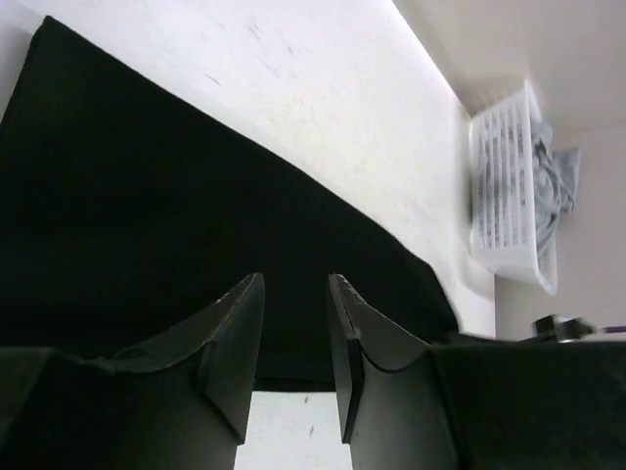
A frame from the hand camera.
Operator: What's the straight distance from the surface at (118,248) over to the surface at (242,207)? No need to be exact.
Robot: 89 mm.
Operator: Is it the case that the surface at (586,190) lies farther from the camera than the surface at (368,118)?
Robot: Yep.
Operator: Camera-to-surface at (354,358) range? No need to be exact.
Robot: 75 mm.
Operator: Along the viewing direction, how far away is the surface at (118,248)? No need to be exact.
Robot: 194 mm.
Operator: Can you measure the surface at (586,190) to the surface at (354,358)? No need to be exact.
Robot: 881 mm.
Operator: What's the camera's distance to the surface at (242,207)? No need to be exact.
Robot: 261 mm.
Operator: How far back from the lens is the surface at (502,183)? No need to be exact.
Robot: 628 mm.
